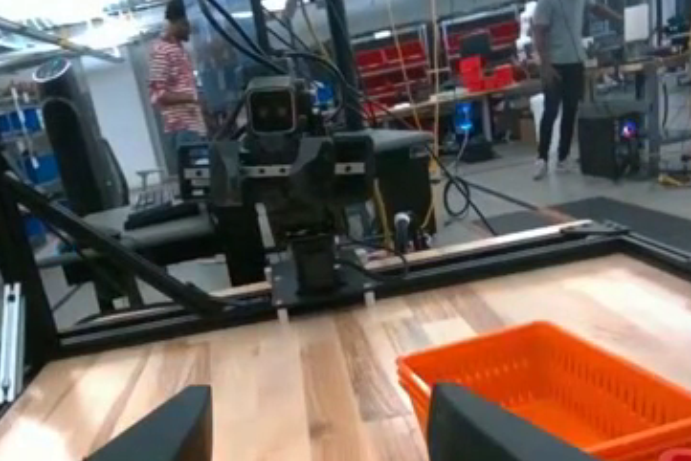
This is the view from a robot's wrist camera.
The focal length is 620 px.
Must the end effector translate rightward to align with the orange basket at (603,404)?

Yep

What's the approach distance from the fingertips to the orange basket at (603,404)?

Around 228mm forward.

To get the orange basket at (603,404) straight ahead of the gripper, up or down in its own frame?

You'd move down.

